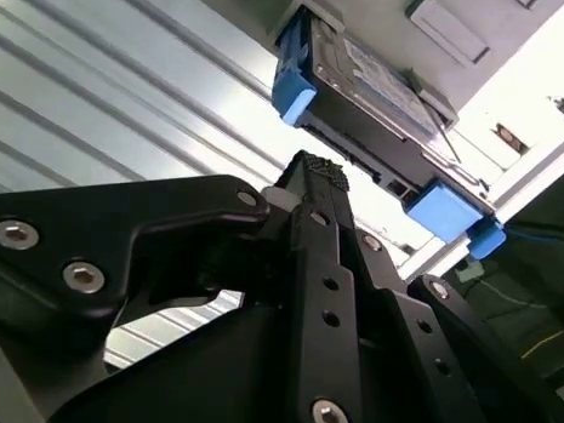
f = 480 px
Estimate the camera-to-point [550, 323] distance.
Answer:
The depth is 1554 millimeters.
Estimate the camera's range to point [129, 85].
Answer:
Around 345 millimeters.
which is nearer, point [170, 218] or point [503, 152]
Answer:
Point [170, 218] is nearer the lens.
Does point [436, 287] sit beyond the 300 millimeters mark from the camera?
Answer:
No
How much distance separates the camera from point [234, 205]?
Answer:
About 107 millimeters from the camera.
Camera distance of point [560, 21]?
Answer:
The depth is 310 millimeters.
